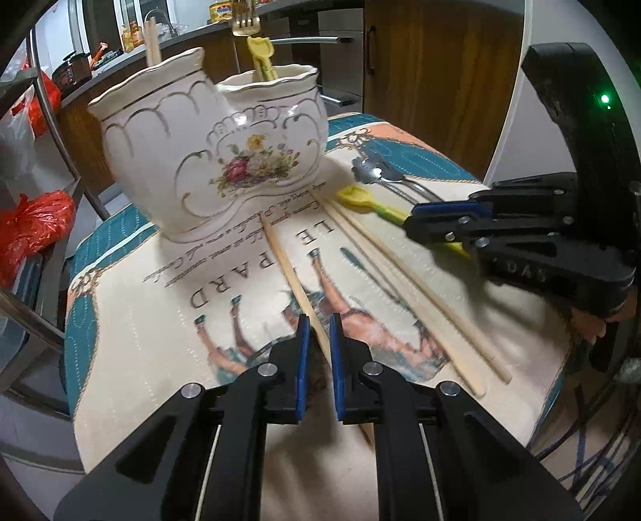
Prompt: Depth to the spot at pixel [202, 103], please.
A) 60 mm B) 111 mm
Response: B)

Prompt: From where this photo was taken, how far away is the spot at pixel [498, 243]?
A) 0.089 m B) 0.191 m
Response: A)

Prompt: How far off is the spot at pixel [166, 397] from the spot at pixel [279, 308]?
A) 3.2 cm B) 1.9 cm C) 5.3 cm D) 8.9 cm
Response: D)

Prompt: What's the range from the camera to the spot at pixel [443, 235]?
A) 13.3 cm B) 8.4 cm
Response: A)

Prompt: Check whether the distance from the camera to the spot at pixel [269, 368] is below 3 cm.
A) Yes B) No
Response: B)

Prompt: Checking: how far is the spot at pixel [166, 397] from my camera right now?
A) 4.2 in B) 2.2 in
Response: A)

